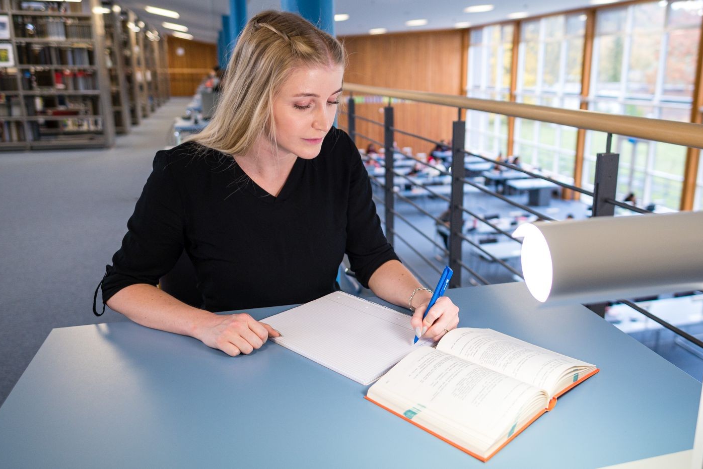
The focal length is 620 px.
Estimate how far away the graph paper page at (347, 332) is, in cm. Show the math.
Edges: (267, 317), (385, 372)
True span ≈ 19.5 cm
Apparent span = √((385 − 267)² + (372 − 317)²) = 130 px
Depth = focal length × true span / apparent span = 620 × 19.5 / 130 = 93.0 cm
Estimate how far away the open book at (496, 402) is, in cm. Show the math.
Edges: (365, 396), (597, 369)
True span ≈ 27.8 cm
Apparent span = √((597 − 365)² + (396 − 369)²) = 234 px
Depth = focal length × true span / apparent span = 620 × 27.8 / 234 = 73.7 cm
